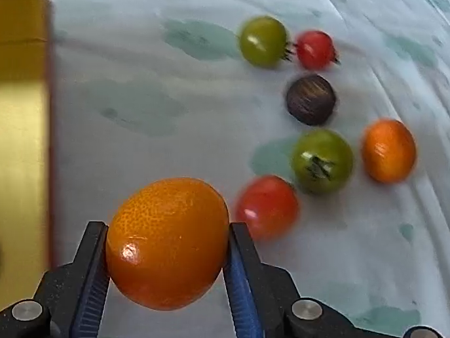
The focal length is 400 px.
**will need to grip the small orange fruit at (x=168, y=236), how wide is it
A. 0.072m
B. 0.034m**
B

**depth check: the small red tomato at (x=266, y=204) vs the small orange fruit at (x=168, y=236), which is farther
A. the small red tomato
B. the small orange fruit**
A

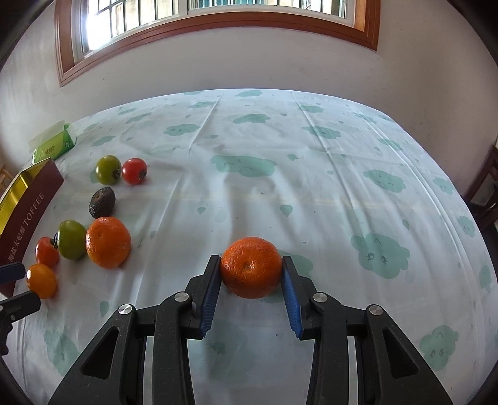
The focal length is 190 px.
**will need to grip the orange at (x=251, y=262), how wide is it
A. 0.063m
B. 0.011m
C. 0.020m
D. 0.036m**
D

**depth check: the dark fruit at (x=102, y=201) vs the orange at (x=251, y=262), which is farther
A. the orange
B. the dark fruit**
B

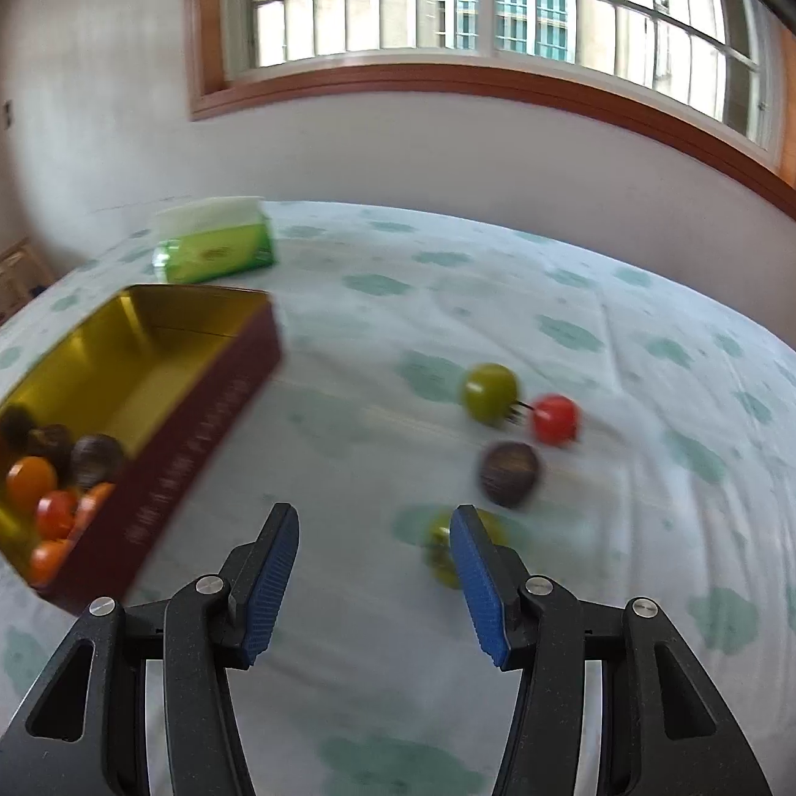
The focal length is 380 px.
**will need to grip the smaller green tomato at (x=491, y=388), how wide is it
A. 0.031m
B. 0.019m
C. 0.051m**
A

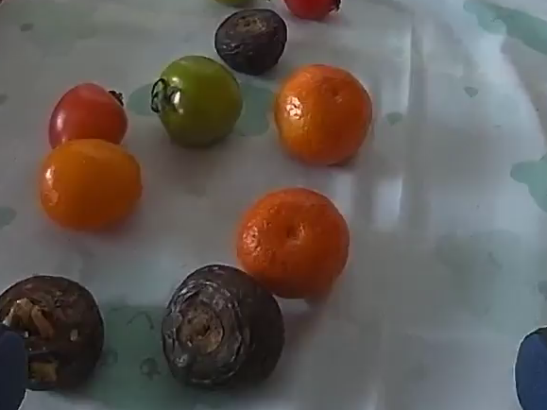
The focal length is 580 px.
**will need to grip the green tomato at (x=196, y=96), how wide is it
A. 0.035m
B. 0.018m**
A

